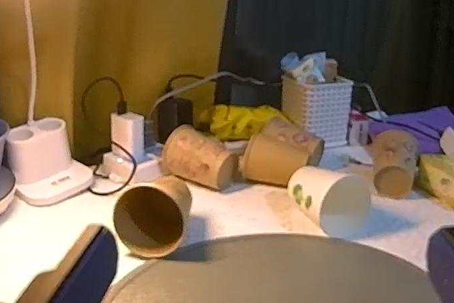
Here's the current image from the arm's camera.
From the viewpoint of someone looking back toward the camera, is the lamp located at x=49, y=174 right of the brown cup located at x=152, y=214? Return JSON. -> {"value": "yes"}
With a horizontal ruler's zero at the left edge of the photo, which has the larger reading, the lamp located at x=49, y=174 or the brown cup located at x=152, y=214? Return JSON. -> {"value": "the brown cup"}
